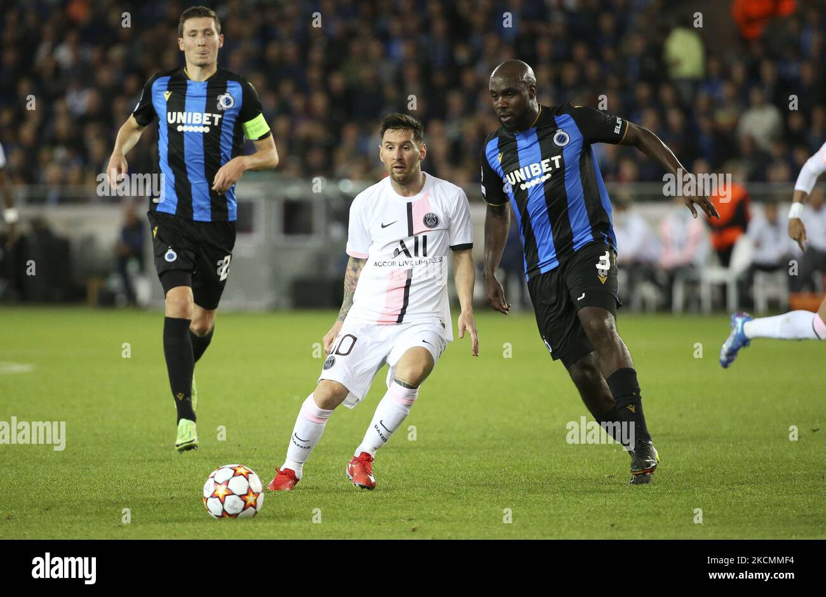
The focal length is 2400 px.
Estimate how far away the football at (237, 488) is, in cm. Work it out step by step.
Endpoints: (202, 491), (264, 491)
True span ≈ 27.6 cm
Span in the image = 264 - 202 = 62 px
Depth = focal length × true span / span in the image = 2400 × 27.6 / 62 = 1068.4 cm
